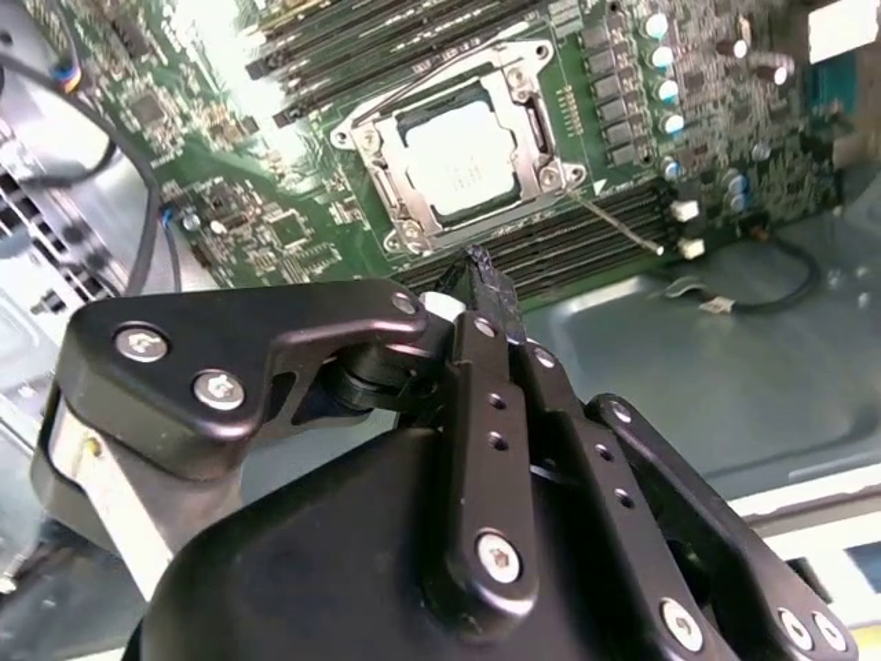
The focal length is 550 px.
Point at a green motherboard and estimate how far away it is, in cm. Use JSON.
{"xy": [325, 138], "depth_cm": 24.9}
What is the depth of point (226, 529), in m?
0.06
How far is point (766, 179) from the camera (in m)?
0.26
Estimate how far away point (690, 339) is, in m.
0.24
